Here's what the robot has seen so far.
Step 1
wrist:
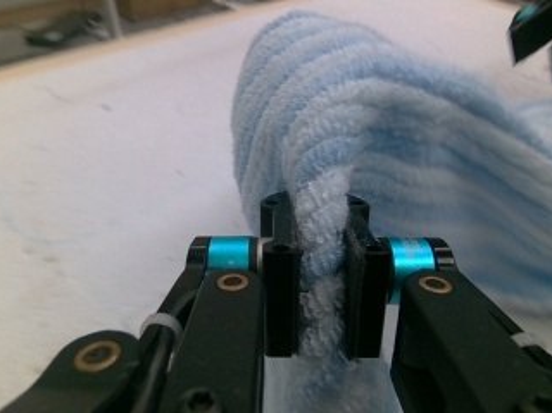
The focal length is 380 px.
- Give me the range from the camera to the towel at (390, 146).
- 4.7 in.
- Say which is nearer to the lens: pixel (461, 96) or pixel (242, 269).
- Pixel (242, 269).
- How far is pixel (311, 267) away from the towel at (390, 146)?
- 2.2 in.
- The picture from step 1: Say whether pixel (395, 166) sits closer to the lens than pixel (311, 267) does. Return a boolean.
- False
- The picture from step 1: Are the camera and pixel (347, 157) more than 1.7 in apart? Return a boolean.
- True
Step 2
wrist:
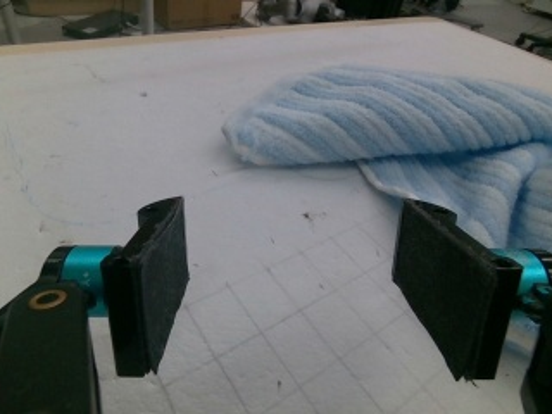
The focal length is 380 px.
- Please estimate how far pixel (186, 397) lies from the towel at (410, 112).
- 7.6 in.
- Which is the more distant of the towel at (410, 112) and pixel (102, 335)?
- The towel at (410, 112).
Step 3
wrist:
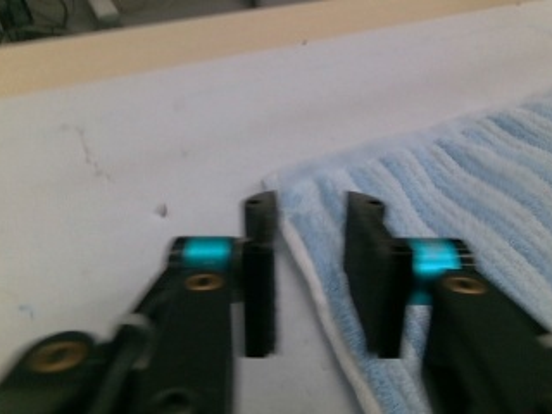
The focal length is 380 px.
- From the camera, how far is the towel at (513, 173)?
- 7.7 in.
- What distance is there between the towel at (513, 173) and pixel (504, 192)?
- 0.6 in.
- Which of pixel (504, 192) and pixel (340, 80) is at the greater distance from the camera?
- Pixel (340, 80).
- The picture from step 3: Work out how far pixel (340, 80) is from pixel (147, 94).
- 4.3 in.
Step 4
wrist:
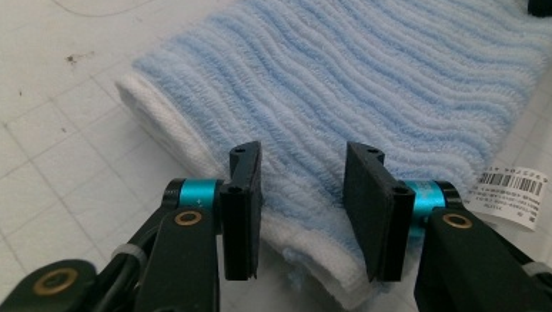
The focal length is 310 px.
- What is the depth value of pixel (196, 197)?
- 3.1 in.
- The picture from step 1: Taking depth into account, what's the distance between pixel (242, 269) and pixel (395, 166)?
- 2.7 in.
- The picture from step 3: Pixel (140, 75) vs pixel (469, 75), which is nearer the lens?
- Pixel (140, 75).
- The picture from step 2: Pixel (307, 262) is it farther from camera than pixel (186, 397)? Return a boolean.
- True
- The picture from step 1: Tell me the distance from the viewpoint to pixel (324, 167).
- 3.9 in.
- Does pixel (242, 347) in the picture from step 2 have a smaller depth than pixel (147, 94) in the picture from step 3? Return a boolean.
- True
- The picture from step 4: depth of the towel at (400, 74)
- 5.6 in.
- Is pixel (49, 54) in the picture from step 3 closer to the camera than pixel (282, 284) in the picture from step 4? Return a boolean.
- False
